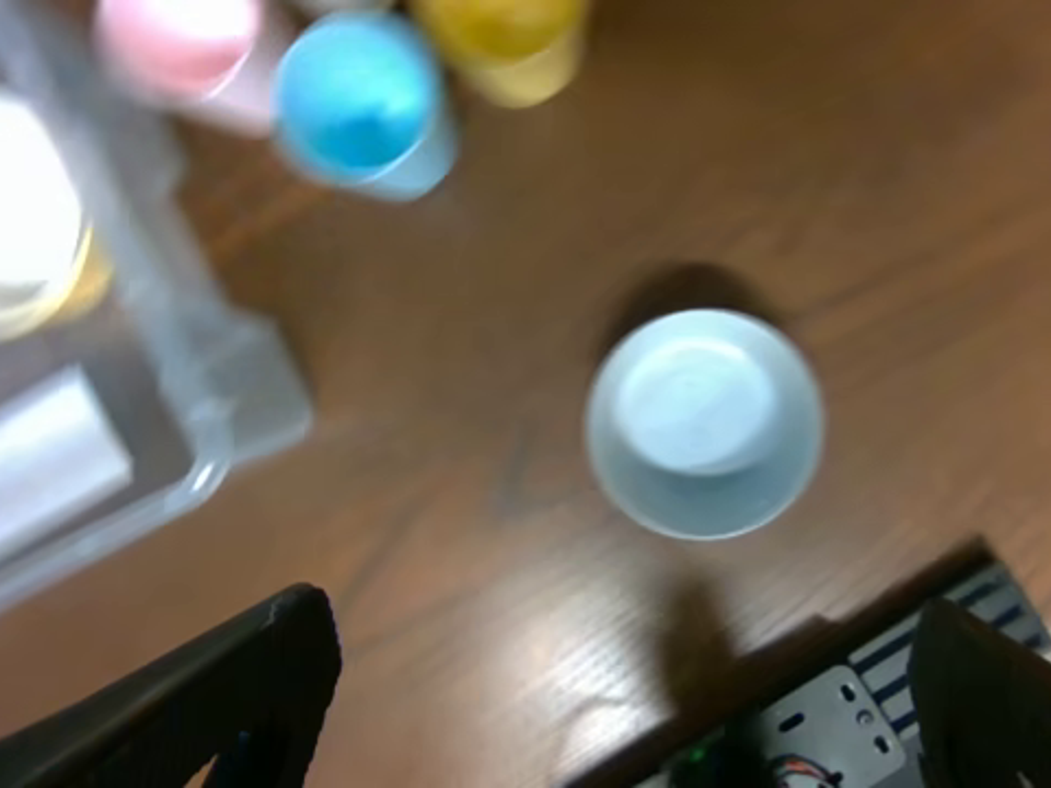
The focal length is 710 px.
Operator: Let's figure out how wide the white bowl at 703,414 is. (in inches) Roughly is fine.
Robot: 5
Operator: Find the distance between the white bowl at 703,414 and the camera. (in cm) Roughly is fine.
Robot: 41
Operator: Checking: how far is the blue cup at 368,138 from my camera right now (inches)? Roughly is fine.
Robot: 15
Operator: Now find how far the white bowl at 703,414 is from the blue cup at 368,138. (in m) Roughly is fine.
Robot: 0.24
